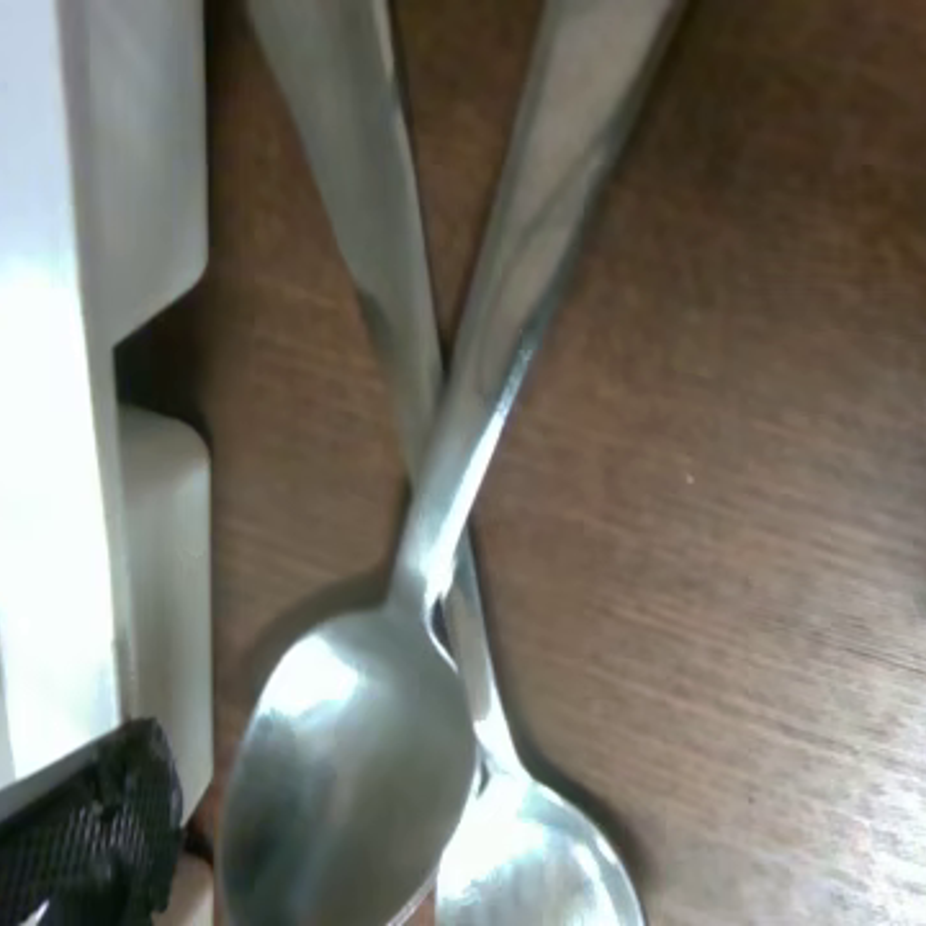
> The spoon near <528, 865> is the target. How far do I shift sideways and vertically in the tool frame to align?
Go 0.008 m left and 0.052 m down.
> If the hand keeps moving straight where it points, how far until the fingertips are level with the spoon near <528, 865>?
0.030 m in the pointing direction.
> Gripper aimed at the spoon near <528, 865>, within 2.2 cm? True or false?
false
